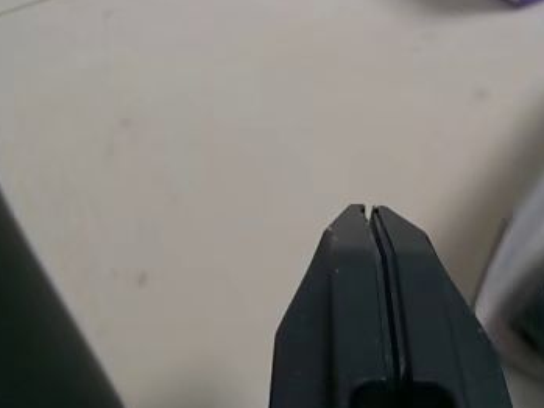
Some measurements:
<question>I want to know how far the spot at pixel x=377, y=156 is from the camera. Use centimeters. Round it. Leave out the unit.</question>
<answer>24</answer>
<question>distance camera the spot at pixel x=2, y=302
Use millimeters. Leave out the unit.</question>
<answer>112</answer>
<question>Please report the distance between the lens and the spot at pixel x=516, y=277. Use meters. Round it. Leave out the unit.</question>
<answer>0.19</answer>
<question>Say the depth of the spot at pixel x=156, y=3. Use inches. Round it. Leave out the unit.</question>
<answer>14</answer>
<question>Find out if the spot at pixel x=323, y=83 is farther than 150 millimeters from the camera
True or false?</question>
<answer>true</answer>
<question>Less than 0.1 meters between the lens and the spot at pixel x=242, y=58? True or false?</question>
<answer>false</answer>
